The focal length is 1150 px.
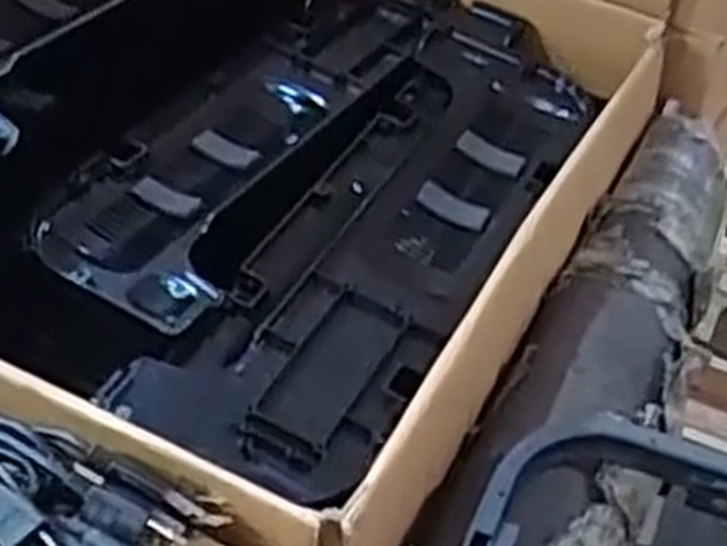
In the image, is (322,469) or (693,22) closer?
(322,469)

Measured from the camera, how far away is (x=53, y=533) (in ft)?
1.918

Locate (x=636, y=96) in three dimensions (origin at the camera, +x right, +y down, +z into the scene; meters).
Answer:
(0.223, -0.144, 0.934)

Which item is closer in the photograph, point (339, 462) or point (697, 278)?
point (339, 462)

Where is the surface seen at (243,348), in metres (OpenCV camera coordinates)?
(-0.079, 0.050, 0.757)

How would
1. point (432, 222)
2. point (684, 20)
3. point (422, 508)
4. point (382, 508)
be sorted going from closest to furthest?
point (382, 508)
point (422, 508)
point (432, 222)
point (684, 20)

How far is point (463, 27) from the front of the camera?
1.032 m

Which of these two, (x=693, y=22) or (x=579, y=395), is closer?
(x=579, y=395)

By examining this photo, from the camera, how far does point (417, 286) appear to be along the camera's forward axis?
0.793 meters

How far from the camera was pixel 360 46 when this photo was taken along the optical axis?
3.294 ft

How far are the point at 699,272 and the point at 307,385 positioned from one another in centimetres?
34.9

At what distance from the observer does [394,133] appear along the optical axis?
942 millimetres

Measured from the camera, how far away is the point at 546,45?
40.68 inches

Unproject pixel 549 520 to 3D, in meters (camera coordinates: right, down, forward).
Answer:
(0.114, 0.153, 0.704)

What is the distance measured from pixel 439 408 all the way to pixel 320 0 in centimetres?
47.6

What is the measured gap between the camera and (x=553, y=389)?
785 mm

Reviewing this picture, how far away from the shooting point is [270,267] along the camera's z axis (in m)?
0.828

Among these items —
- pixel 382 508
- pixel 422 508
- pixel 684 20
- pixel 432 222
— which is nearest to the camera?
pixel 382 508

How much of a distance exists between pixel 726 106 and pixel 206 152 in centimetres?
51.3

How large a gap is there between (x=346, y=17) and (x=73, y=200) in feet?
1.066

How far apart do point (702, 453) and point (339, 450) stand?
227mm

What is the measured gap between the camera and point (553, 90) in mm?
945

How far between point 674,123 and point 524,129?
0.152 metres
